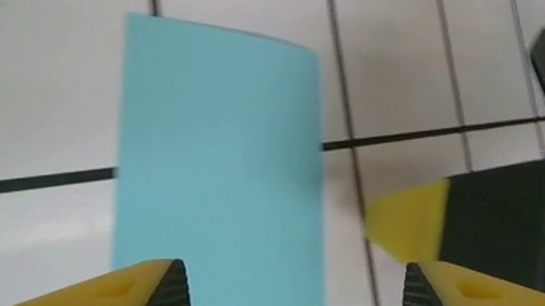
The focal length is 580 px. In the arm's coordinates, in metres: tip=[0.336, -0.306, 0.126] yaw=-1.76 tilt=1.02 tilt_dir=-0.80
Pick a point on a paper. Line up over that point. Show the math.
Paper: pixel (218, 190)
Going straight down, the gripper lands at: (32, 273)
Offset right in the picture ≈ 0.066 m
Offset up in the picture ≈ 0.030 m
Picture right, in the arm's axes = (cos(yaw), sin(yaw)) = (cos(-1.76), sin(-1.76)) = (-0.188, -0.982)
Picture up, in the arm's axes = (-sin(yaw), cos(yaw)) = (0.982, -0.188)
Move = offset right × picture right + offset up × picture up = 0.066 × (-0.188, -0.982) + 0.030 × (0.982, -0.188) = (0.017, -0.070) m
New position = tip + move = (0.336, -0.306) + (0.017, -0.070) = (0.353, -0.376) m
Distance to move = √(0.017² + (-0.070)²) = 0.072 m
Lined up before moving (within 0.02 m)? 0.072 ≥ 0.02, so no
